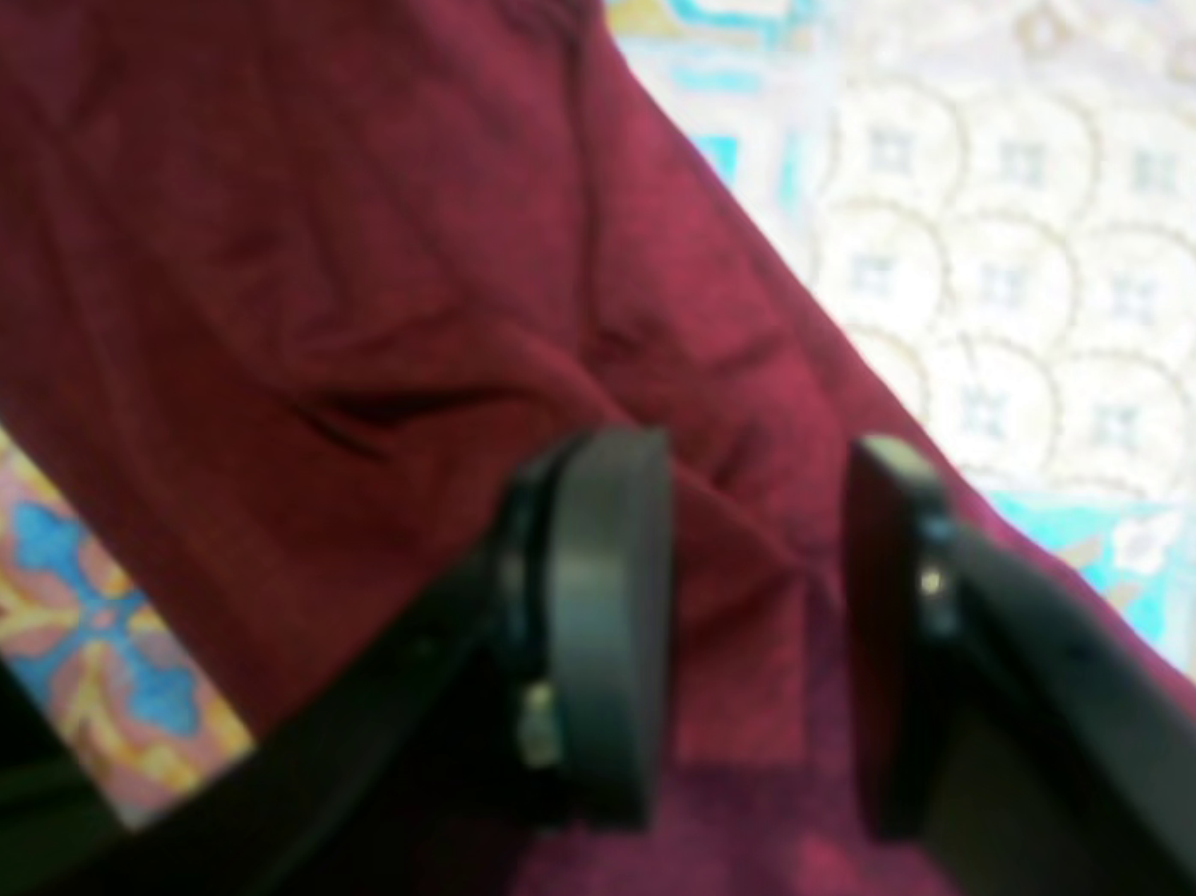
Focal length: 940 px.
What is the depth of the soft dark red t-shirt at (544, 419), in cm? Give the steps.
Actual size ≈ 14.8 cm
Opposite edges: (214, 677), (767, 246)
Size in pixels = √((767 - 214)² + (677 - 246)²) = 701 px
Distance = focal length × actual size / size in pixels = 940 × 14.8 / 701 = 19.8 cm
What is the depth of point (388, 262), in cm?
19.8
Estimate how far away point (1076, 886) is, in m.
0.071
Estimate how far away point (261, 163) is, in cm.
20.2
